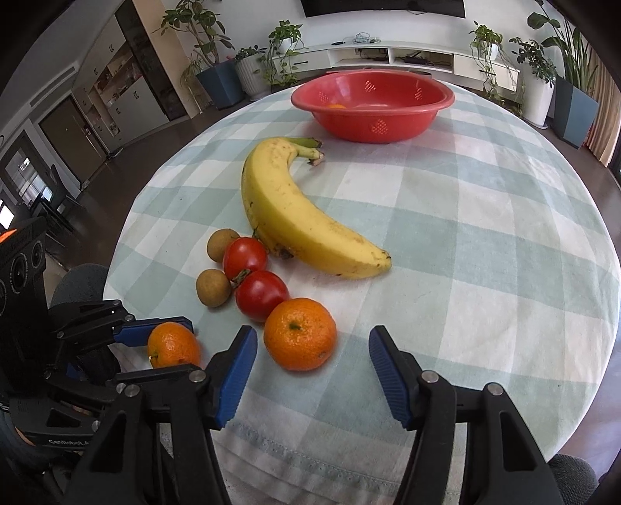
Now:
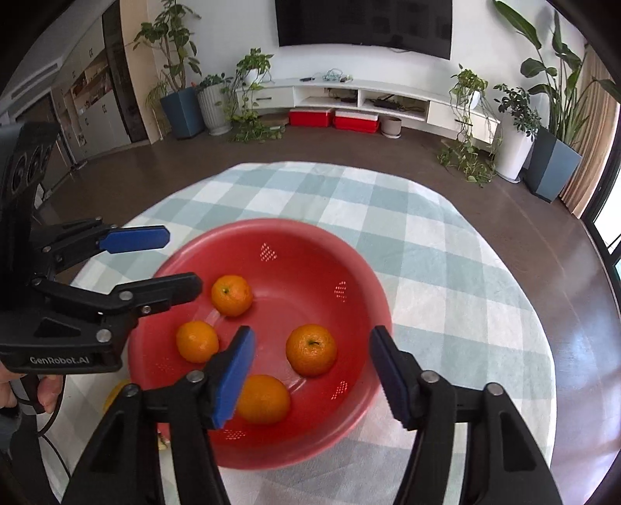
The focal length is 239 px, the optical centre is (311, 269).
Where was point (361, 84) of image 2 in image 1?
[389, 44]
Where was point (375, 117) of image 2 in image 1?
[407, 72]
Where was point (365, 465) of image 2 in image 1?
[466, 165]
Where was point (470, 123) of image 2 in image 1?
[493, 73]
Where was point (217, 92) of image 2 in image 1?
[254, 61]
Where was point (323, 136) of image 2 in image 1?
hidden
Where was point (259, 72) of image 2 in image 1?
[292, 41]
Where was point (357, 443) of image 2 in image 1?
[455, 155]
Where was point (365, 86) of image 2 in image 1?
[393, 45]
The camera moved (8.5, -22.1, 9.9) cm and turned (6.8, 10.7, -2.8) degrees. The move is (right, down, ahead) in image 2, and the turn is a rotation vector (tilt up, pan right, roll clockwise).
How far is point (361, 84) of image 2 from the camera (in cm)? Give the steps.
Same point in image 1: (389, 44)
Lens distortion: too large to triangulate
Depth ≈ 139.8 cm
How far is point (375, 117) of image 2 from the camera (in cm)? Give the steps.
Same point in image 1: (407, 72)
Lens distortion: too large to triangulate
Depth ≈ 159.5 cm
